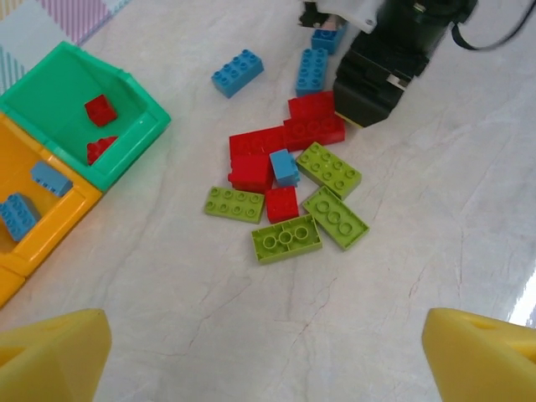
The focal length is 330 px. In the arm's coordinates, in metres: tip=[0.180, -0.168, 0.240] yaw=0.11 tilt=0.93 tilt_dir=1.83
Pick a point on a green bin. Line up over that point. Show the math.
Green bin: at (126, 93)
Going straight down, the gripper lands at: (315, 351)
Gap right in the picture ≈ -0.208 m
Gap up in the picture ≈ 0.294 m
Picture right, in the arm's axes = (cos(yaw), sin(yaw)) = (cos(0.11), sin(0.11)) = (0.994, 0.110)
Picture up, in the arm's axes = (-sin(yaw), cos(yaw)) = (-0.110, 0.994)
Move = gap right × picture right + gap up × picture up = -0.208 × (0.994, 0.110) + 0.294 × (-0.110, 0.994) = (-0.239, 0.269) m
New position = tip + move = (0.180, -0.168) + (-0.239, 0.269) = (-0.059, 0.101) m
Distance to move = √((-0.239)² + 0.269²) = 0.360 m
Already lined up (within 0.02 m)? 0.360 ≥ 0.02, so no
